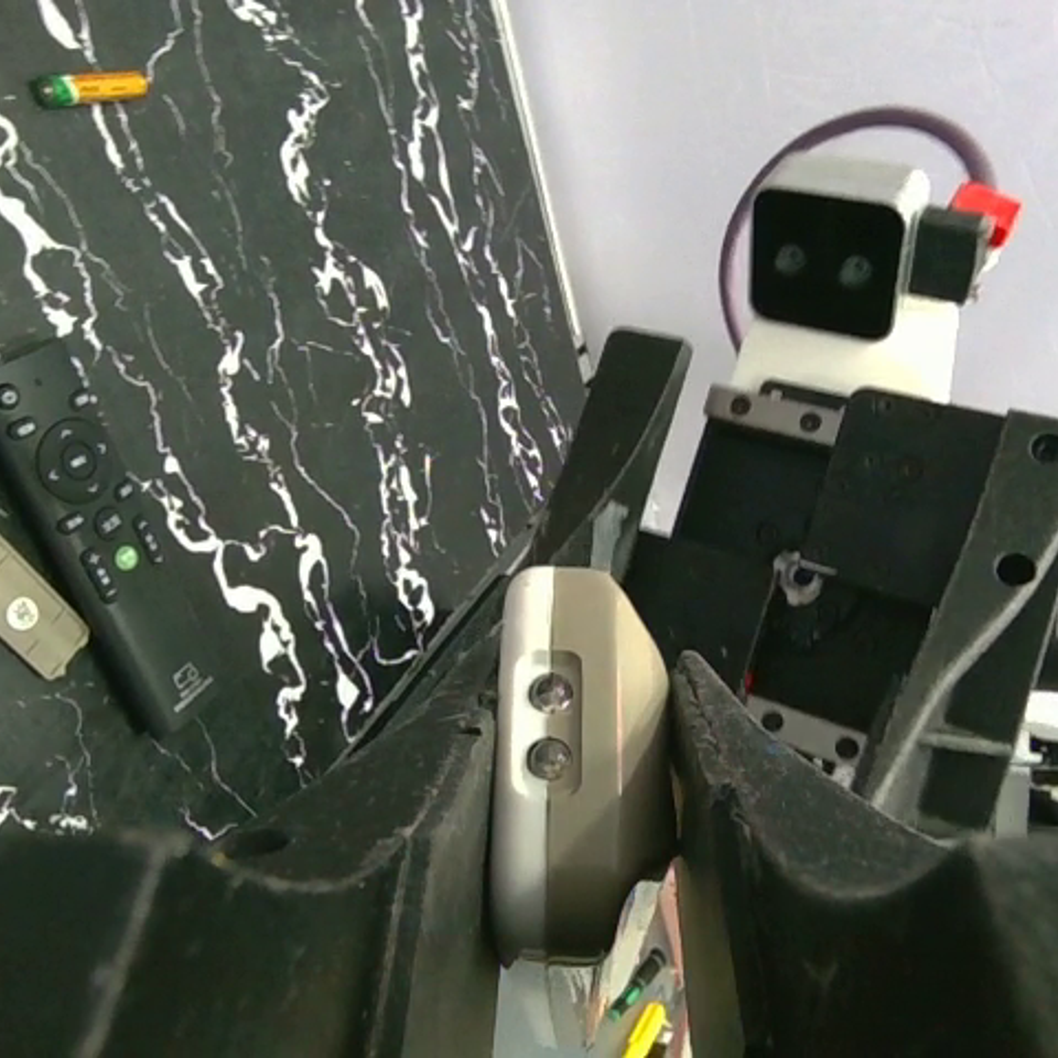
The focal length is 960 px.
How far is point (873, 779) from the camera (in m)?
0.17
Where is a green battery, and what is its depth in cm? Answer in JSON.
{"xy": [67, 89], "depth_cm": 33.4}
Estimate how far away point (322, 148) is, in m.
0.47
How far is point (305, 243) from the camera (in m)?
0.46
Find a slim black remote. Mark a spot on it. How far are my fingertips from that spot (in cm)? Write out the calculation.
Where the fingertips would meet: pixel (589, 651), depth ≈ 14.9 cm
Slim black remote: pixel (27, 402), depth ≈ 31.6 cm
Ahead = object depth − fingertip depth = 31.6 − 14.9 = 16.7 cm
Right of the fingertips ≈ -19.0 cm
Down from the fingertips ≈ -6.3 cm
Distance = √(ahead² + right² + down²) = √(16.7² + (-19.0)² + (-6.3)²) = 26.1 cm
